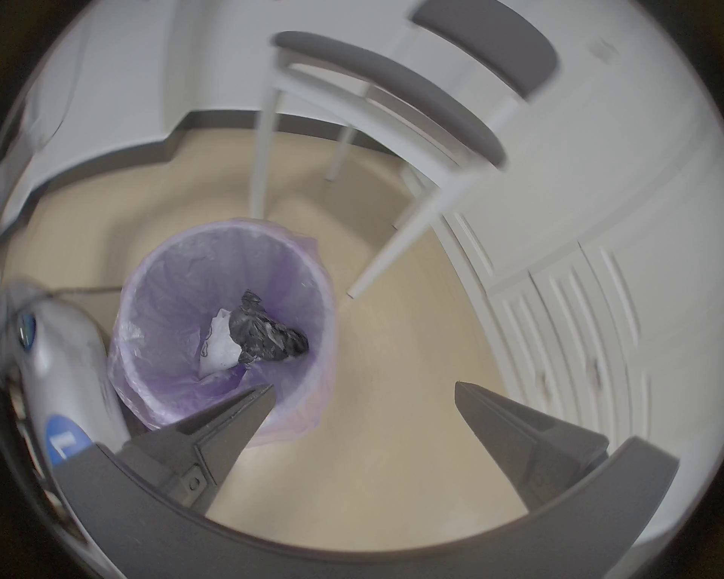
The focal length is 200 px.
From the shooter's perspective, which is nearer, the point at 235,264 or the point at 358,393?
the point at 235,264

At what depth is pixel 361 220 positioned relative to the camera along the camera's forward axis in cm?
68.0

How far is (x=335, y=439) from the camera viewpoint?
34.3cm

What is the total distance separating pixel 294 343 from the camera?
0.715ft

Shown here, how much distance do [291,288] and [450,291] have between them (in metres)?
0.634

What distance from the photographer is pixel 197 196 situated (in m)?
0.447

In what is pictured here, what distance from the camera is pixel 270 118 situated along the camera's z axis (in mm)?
257

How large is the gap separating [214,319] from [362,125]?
34.1 cm

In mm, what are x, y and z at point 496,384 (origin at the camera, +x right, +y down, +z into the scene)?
(505, 353, 599)

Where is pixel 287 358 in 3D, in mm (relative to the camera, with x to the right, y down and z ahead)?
(-88, 82, 217)

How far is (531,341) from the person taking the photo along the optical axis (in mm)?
521

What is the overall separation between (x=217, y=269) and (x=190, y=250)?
1.85 inches

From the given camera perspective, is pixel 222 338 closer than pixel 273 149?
Yes

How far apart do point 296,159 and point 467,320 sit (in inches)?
37.06

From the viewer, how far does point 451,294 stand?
706 millimetres

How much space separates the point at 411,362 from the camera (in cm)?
50.2

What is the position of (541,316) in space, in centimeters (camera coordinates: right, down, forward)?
(57.6, 8.3, 48.5)

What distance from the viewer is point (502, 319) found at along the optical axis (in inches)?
24.08

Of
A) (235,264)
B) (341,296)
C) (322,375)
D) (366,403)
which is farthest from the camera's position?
(341,296)

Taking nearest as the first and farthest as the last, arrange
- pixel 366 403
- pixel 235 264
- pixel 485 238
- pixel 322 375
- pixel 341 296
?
1. pixel 322 375
2. pixel 235 264
3. pixel 366 403
4. pixel 341 296
5. pixel 485 238

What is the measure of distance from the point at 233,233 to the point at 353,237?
17.53 inches

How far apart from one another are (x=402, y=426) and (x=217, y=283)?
484 mm

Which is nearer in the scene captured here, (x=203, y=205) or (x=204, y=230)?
(x=204, y=230)
